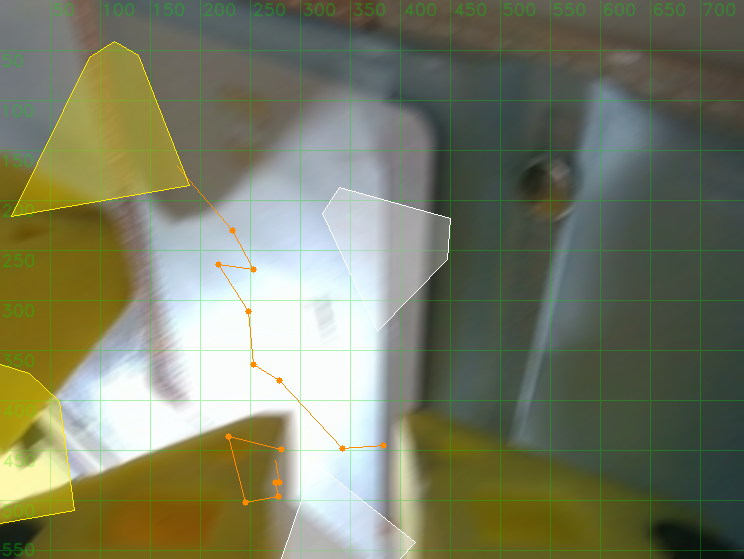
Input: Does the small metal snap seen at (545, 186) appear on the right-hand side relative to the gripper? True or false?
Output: true
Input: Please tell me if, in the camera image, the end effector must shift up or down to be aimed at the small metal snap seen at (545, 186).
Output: For pointing at the small metal snap seen at (545, 186), the required shift in the wrist image is up.
